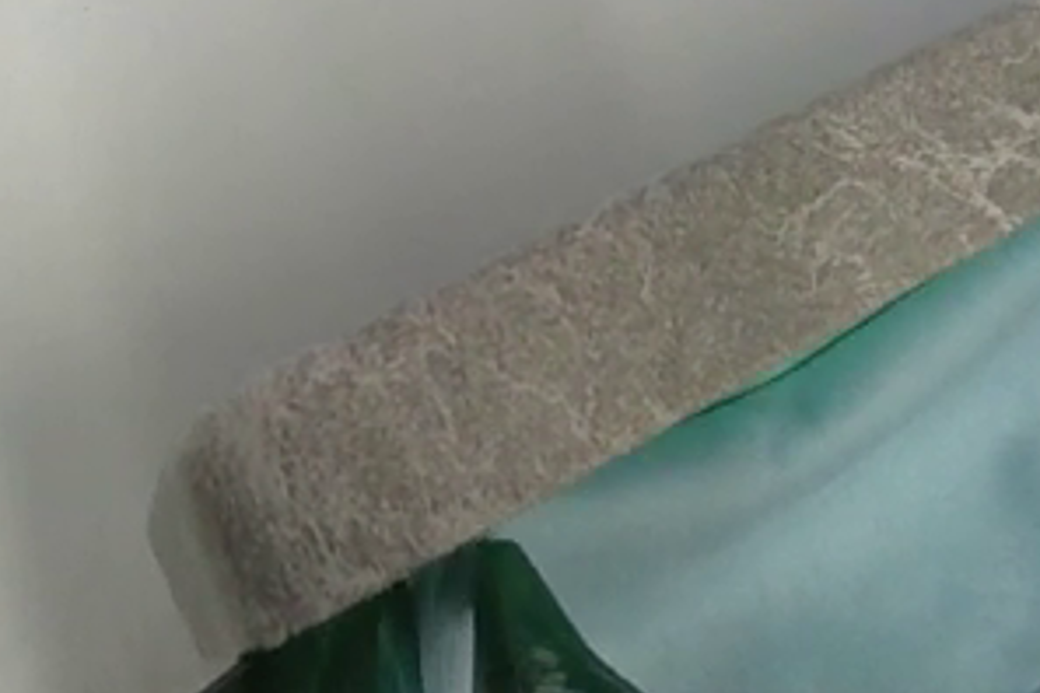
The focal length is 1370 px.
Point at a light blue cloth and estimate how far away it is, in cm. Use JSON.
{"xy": [859, 565], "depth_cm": 17.8}
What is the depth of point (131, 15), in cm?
17.8
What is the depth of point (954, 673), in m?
0.180
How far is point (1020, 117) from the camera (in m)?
0.105
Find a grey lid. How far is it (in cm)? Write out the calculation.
Pixel: (386, 449)
Edges: (818, 102), (915, 280)
Size in the image = sqrt((915 - 818)**2 + (280 - 102)**2) = 203 px
Real size ~ 1.5 cm
Depth = focal length * real size / size in the image = 1370 * 1.5 / 203 = 10.1 cm
